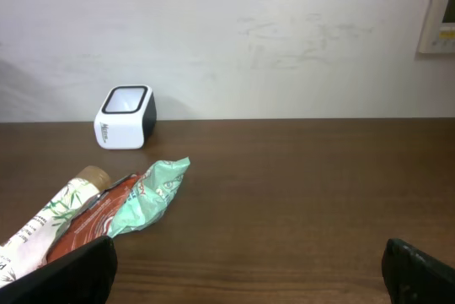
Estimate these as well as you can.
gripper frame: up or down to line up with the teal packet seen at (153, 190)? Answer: down
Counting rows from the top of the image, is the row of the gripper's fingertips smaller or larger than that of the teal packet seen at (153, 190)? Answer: larger
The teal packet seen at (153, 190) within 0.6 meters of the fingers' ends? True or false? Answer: true
